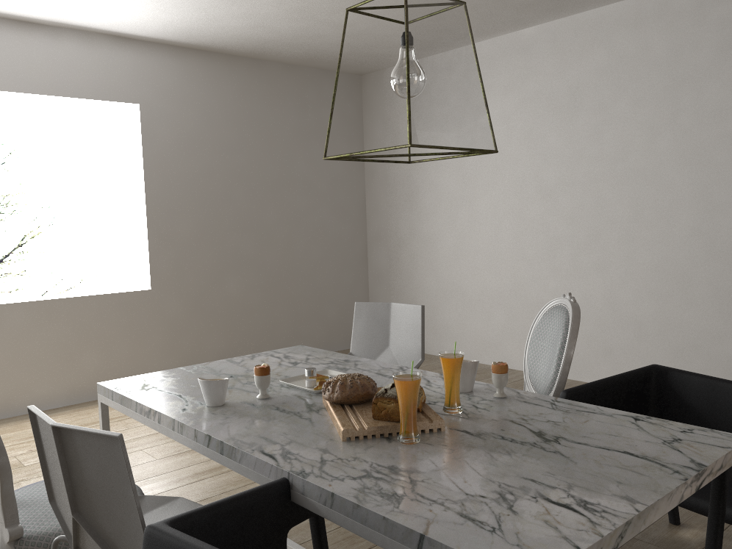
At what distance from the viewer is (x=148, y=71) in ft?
14.6

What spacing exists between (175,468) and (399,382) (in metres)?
1.89

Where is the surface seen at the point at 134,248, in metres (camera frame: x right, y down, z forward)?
(-1.72, -0.20, 4.84)

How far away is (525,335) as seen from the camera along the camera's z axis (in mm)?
4625

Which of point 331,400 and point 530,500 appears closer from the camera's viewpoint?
point 530,500

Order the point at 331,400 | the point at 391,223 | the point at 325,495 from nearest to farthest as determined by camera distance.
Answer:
the point at 325,495, the point at 331,400, the point at 391,223

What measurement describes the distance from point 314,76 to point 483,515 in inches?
186

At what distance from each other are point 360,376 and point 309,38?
3.31 meters

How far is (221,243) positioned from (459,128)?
3594 mm

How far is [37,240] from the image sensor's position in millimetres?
4403

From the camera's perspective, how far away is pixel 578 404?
181cm

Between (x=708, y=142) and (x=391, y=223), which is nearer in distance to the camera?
(x=708, y=142)

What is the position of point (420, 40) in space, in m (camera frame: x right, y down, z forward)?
(0.12, -0.52, 1.45)

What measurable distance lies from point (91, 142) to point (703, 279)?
160 inches

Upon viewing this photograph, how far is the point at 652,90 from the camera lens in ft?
12.5

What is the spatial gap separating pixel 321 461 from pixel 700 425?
1.29 m

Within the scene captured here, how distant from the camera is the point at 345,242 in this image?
222 inches

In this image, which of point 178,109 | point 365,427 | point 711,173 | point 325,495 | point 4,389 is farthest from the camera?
point 178,109

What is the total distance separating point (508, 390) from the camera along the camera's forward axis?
1.98 meters

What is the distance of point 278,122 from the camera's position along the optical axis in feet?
16.9

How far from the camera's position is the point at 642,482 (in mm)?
1274

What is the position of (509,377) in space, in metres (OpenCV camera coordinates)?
(0.99, 0.71, 4.49)

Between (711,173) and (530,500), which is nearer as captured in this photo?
(530,500)
